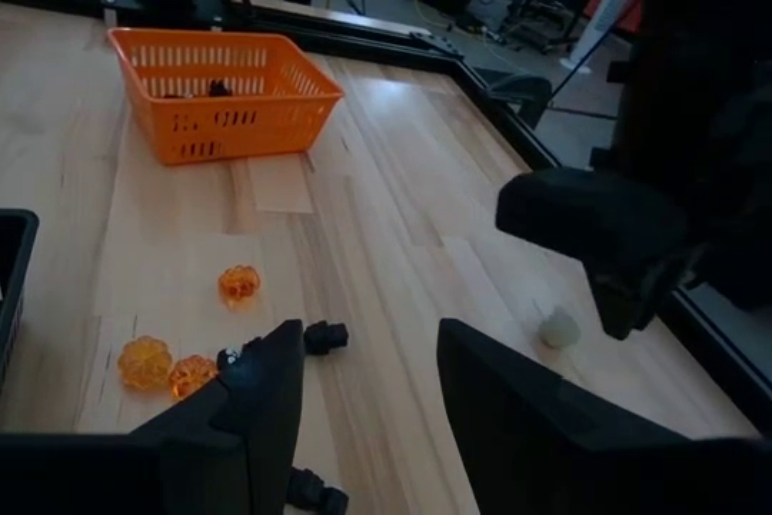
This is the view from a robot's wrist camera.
To center the orange bin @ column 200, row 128 on the tool axis, the gripper moves 4 inches to the left and 1 inch up.
Per the wrist feed, pointing the jaws at the orange ball @ column 143, row 362 needs a move down.
To grasp the orange ball @ column 143, row 362, the jaws have to slide left.
